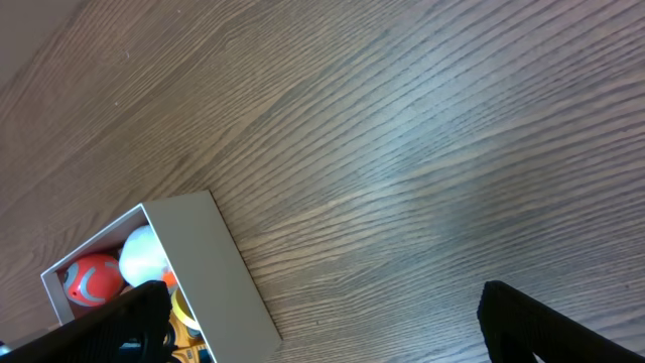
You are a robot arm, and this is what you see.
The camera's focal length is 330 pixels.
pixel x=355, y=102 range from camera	12.0 inches
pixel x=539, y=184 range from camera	10.1 inches
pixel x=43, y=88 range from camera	18.8 inches
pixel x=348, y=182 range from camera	12.4 inches
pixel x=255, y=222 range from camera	14.2 inches
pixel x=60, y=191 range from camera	19.1 inches
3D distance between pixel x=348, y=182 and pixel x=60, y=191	17.7 inches
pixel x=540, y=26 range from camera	9.7 inches
